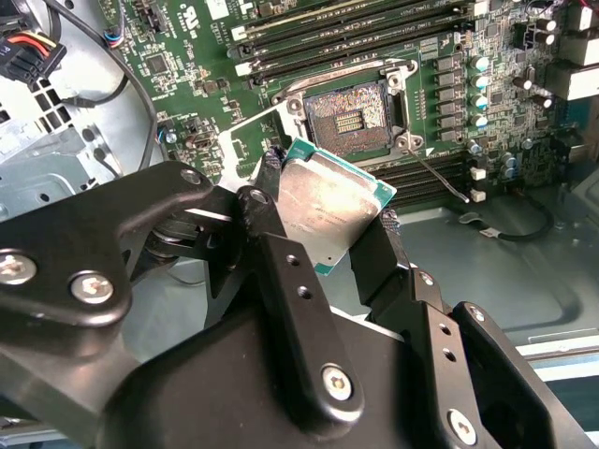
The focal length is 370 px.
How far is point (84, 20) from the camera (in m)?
0.248
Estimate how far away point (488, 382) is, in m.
0.098
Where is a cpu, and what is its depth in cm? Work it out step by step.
Position in the image: (328, 200)
Edge pixels: (282, 168), (360, 233)
Apparent size = √((360 − 282)² + (233 − 168)²) = 102 px
True size ≈ 4.1 cm
Depth = focal length × true size ÷ apparent size = 370 × 4.1 ÷ 102 = 14.9 cm
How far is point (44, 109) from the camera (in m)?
0.257
